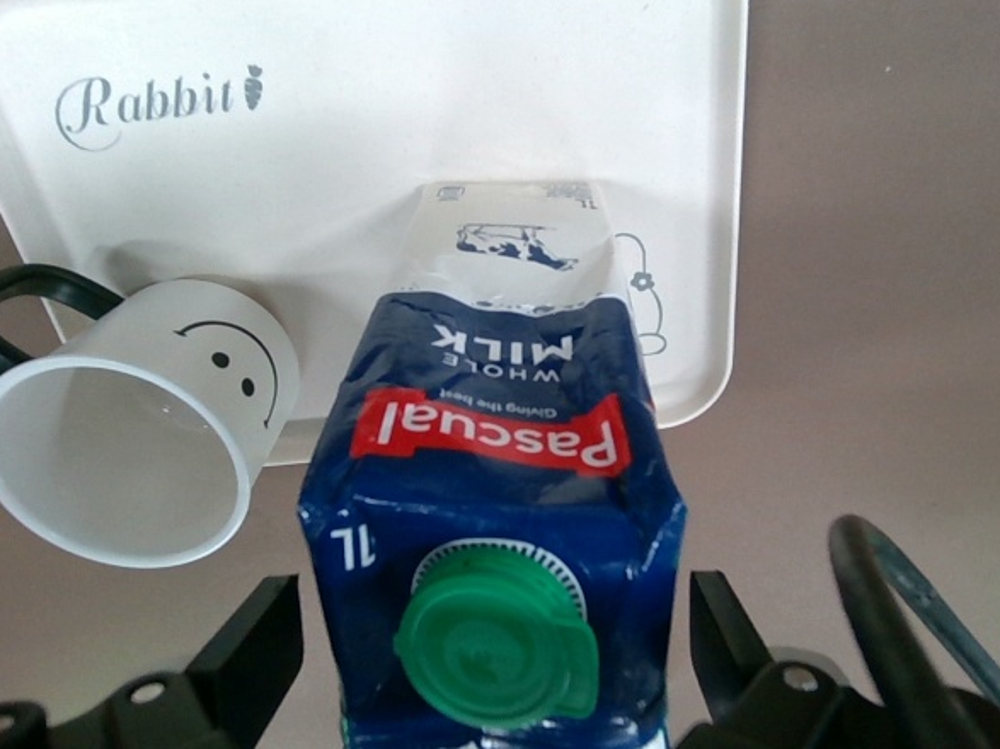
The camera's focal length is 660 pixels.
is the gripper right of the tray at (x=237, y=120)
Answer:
yep
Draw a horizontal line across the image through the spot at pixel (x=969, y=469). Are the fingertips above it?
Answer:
nope
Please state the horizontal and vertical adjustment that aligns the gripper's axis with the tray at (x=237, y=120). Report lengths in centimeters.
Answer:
left: 11.1, up: 13.8
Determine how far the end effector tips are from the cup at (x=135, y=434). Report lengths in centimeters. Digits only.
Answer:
21.1
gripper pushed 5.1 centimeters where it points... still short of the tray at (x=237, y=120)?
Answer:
yep
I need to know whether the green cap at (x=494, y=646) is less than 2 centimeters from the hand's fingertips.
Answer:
nope
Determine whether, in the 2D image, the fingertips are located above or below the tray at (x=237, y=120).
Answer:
below
